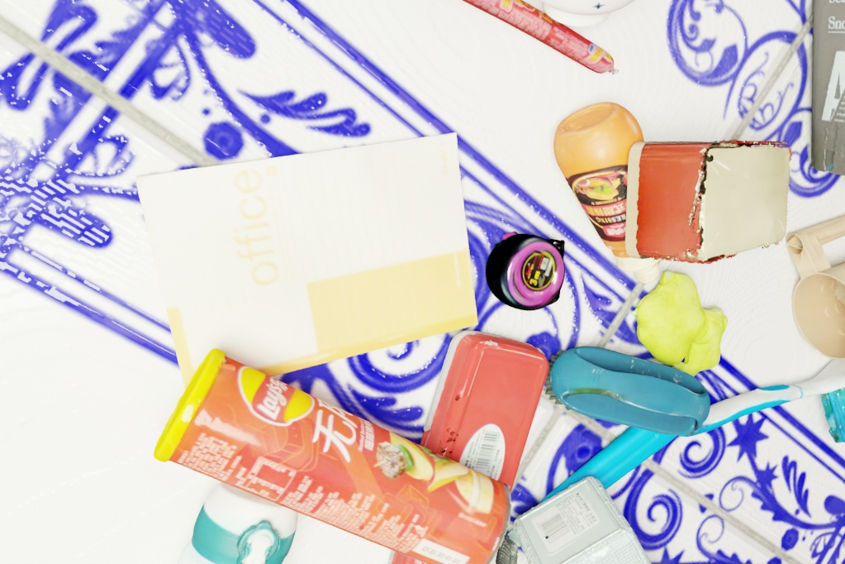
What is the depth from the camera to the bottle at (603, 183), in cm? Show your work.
Edges: (613, 102), (636, 281)
True span across the line of sight: about 13.9 cm
Apparent span = sqrt((636 - 613)^2 + (281 - 102)^2) = 180 px
Focal length: about 760 px
Distance from the camera = focal length * true span / apparent span = 760 * 13.9 / 180 = 58.7 cm
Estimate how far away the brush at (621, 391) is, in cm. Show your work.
Edges: (550, 371), (709, 411)
True span across the line of sight: about 13.0 cm
Apparent span = sqrt((709 - 550)^2 + (411 - 371)^2) = 164 px
Distance from the camera = focal length * true span / apparent span = 760 * 13.0 / 164 = 60.2 cm
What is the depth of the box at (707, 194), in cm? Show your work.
Edges: (627, 201), (787, 201)
True span across the line of sight: about 12.2 cm
Apparent span = 787 - 627 = 160 px
Distance from the camera = focal length * true span / apparent span = 760 * 12.2 / 160 = 58.0 cm
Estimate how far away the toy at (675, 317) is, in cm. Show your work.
Edges: (647, 293), (716, 365)
True span across the line of sight: about 8.5 cm
Apparent span = sqrt((716 - 647)^2 + (365 - 293)^2) = 100 px
Distance from the camera = focal length * true span / apparent span = 760 * 8.5 / 100 = 64.6 cm
